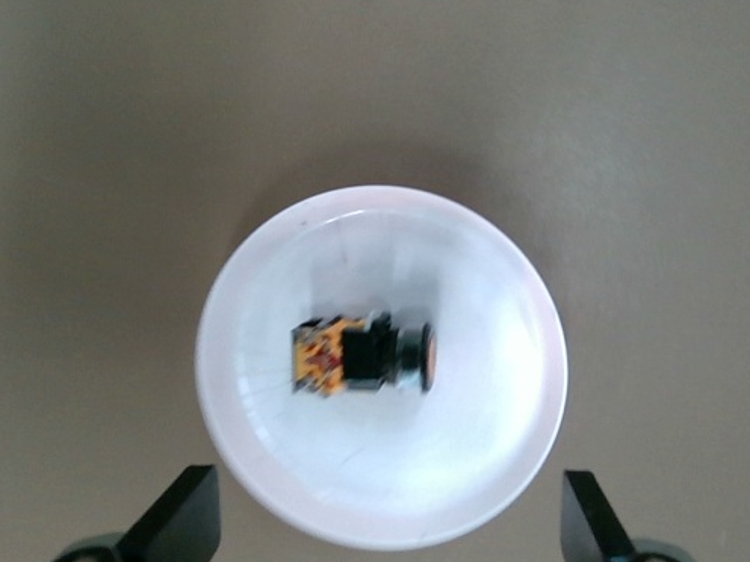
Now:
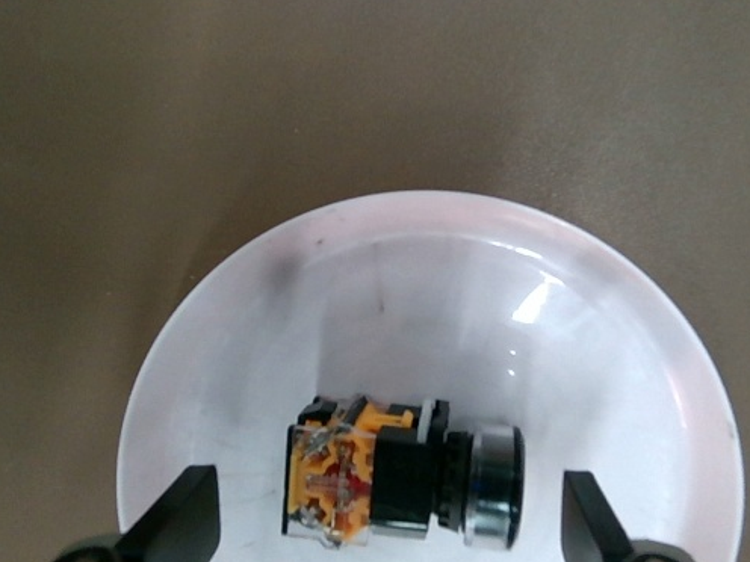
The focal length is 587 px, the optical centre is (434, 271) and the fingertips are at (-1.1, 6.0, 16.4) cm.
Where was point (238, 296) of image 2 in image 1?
[258, 261]
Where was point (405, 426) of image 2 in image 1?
[360, 326]
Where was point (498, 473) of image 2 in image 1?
[412, 348]
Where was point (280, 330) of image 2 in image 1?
[286, 278]
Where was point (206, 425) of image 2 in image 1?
[247, 342]
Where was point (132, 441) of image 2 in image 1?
[202, 356]
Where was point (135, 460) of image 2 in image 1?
[204, 366]
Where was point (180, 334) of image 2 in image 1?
[225, 288]
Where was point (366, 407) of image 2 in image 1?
[340, 320]
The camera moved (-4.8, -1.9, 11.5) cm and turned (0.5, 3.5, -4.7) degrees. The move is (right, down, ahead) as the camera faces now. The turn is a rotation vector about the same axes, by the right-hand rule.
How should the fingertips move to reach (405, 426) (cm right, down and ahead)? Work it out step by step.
In image 1: (360, 326)
Lens distortion: small
With the camera's turn undone = (360, 326) rotated by (-0.5, -3.5, 4.7) degrees = (319, 324)
Shift in y = 324 - 426 = -102 px
Pixels from centre = 324 - 271 = 53 px
Depth = (focal length · move down - pixels from centre · move ahead) / shift = (587 · (-1.9) - 53 · 11.5) / (-102) = (-1115.3 - 609.5) / (-102) = -1724.8 / (-102) = 16.9 cm
Right of the camera = (x - centre x) · depth / focal length = (405 - 434) · 16.9 / 587 = -0.8 cm
Down from the camera = (y - centre y) · depth / focal length = (426 - 271) · 16.9 / 587 = 4.5 cm
Offset = (right, down, depth) - fingertips = (-0.8, 4.5, 16.9) - (-1.1, 6.0, 16.4) = (0.3, -1.5, 0.5) cm
Would the fingertips close on that exact spot? maybe
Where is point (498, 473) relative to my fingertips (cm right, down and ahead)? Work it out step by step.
In image 1: (412, 348)
Lens distortion: small
With the camera's turn undone = (412, 348) rotated by (-0.5, -3.5, 4.7) degrees = (369, 350)
Shift in x = 369 - 498 = -129 px
Pixels from centre = 369 - 434 = -65 px
Depth = (focal length · move right - pixels from centre · move ahead) / shift = (587 · (-4.8) - (-65) · 11.5) / (-129) = (-2817.6 - (-747.5)) / (-129) = -2070.1 / (-129) = 16.0 cm
Right of the camera = (x - centre x) · depth / focal length = (498 - 434) · 16.0 / 587 = 1.7 cm
Down from the camera = (y - centre y) · depth / focal length = (473 - 271) · 16.0 / 587 = 5.5 cm
Offset = (right, down, depth) - fingertips = (1.7, 5.5, 16.0) - (-1.1, 6.0, 16.4) = (2.8, -0.5, -0.4) cm
Would the fingertips close on that exact spot? maybe
